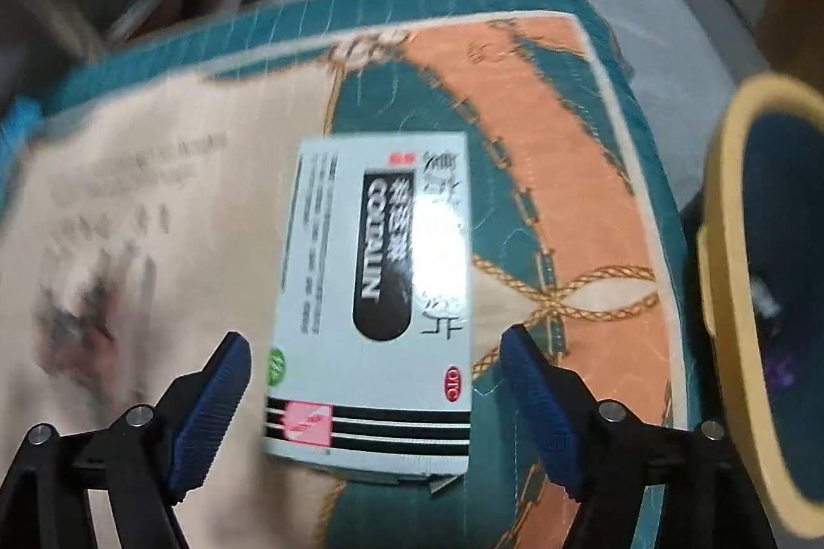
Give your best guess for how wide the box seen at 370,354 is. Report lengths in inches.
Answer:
3.0 inches
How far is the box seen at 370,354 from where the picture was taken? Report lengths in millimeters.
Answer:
137 millimeters
